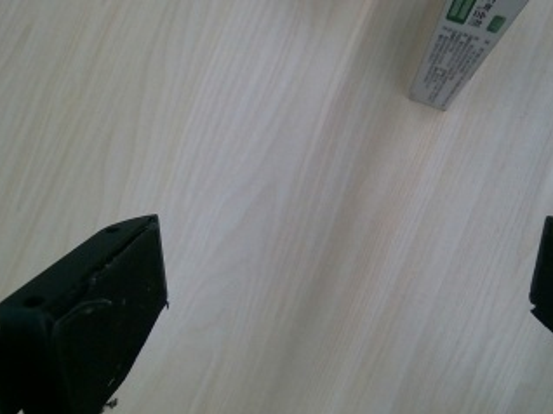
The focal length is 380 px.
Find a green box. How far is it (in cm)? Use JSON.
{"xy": [463, 47], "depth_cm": 17.6}
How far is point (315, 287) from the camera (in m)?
0.258
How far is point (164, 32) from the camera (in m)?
0.292
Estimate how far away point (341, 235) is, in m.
0.259
